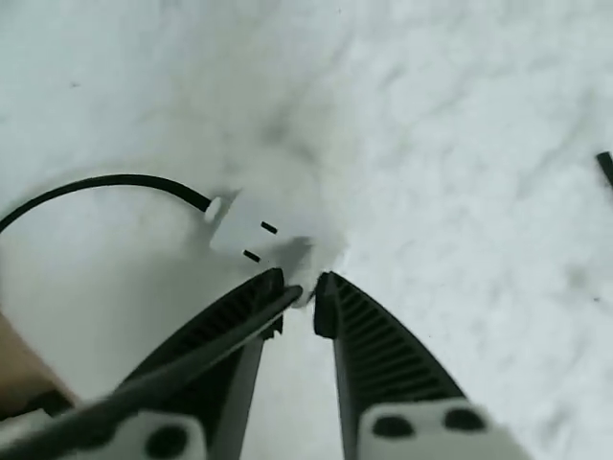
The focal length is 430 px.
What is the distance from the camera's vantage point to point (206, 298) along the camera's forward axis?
0.576 ft

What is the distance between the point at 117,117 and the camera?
176 millimetres

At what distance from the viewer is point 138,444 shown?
6.9 centimetres

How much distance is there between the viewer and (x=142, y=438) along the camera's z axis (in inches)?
2.78

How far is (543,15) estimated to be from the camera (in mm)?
165

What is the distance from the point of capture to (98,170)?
177 millimetres

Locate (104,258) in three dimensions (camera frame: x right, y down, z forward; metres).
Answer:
(-0.086, 0.011, 0.178)

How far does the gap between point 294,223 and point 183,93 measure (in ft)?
0.226

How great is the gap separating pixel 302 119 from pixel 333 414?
0.119m

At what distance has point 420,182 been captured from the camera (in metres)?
0.169

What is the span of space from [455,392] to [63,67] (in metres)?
0.188

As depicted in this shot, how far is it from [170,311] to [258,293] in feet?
0.232

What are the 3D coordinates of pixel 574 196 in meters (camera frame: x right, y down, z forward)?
(0.099, -0.013, 0.166)

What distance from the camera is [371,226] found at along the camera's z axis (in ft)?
0.561
